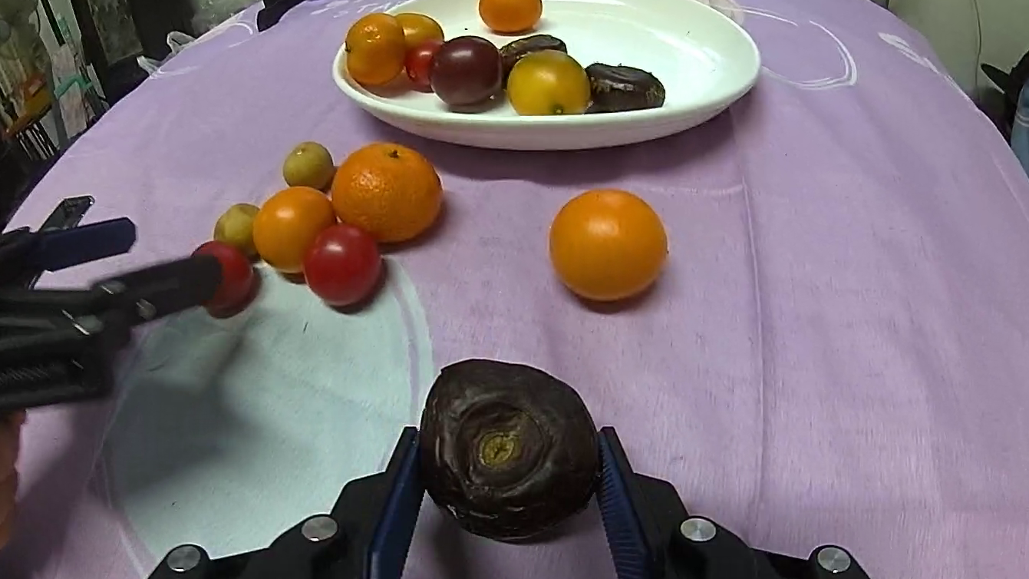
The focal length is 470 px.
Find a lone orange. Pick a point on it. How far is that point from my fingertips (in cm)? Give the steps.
Where the fingertips would meet: pixel (514, 450), depth ≈ 12.9 cm
Lone orange: pixel (607, 244), depth ≈ 14.2 cm
Forward = object depth − fingertip depth = 14.2 − 12.9 = 1.3 cm
Right of the fingertips ≈ 2.9 cm
Down from the fingertips ≈ -6.0 cm
Straight-line distance = √(forward² + right² + down²) = √(1.3² + 2.9² + (-6.0)²) = 6.8 cm
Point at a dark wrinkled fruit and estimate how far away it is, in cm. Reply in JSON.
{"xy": [508, 450], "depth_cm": 10.7}
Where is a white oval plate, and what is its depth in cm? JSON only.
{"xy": [707, 20], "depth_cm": 26.1}
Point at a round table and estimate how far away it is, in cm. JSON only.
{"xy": [892, 334], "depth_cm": 13.6}
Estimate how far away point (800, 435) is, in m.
0.124
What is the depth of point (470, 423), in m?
0.110
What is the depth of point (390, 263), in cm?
18.3
